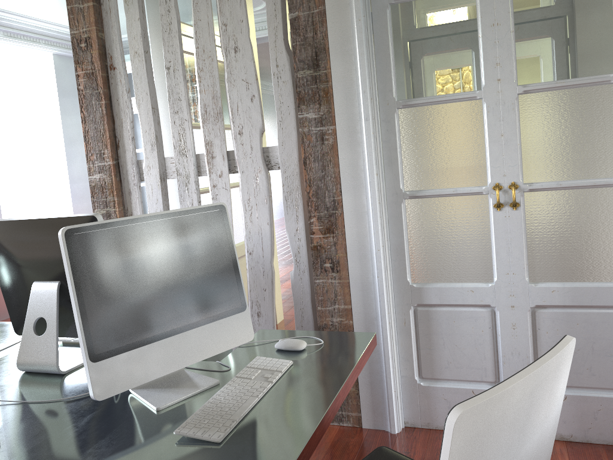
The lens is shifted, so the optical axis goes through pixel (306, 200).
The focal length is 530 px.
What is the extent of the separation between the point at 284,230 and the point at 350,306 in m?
7.38

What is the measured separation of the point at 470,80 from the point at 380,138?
18.0 inches

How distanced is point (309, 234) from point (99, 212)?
4.02ft

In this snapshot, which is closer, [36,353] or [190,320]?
[190,320]

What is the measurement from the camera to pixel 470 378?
7.95 ft

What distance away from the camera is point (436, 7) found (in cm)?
230

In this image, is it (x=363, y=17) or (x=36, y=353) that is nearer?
(x=36, y=353)

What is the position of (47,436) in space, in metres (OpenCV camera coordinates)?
(-0.61, 0.56, 1.24)

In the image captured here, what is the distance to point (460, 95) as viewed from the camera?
2291 millimetres

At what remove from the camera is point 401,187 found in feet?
7.96

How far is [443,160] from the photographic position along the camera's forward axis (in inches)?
92.9

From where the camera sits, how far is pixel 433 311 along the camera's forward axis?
2.44 m

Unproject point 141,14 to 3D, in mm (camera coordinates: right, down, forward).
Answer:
(-868, -977, 2789)

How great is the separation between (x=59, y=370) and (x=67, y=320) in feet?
0.56

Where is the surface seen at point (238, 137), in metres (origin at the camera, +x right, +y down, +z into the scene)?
(-0.34, -0.32, 2.67)

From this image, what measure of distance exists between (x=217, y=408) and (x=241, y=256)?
272 centimetres

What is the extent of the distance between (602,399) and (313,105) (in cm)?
178

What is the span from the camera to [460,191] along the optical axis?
2335 millimetres

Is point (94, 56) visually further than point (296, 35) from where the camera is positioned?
Yes

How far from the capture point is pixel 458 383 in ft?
8.04

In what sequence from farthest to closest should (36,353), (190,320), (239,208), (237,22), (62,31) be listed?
(62,31) → (239,208) → (237,22) → (36,353) → (190,320)

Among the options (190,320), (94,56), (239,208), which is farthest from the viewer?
(239,208)

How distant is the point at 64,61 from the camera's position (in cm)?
629
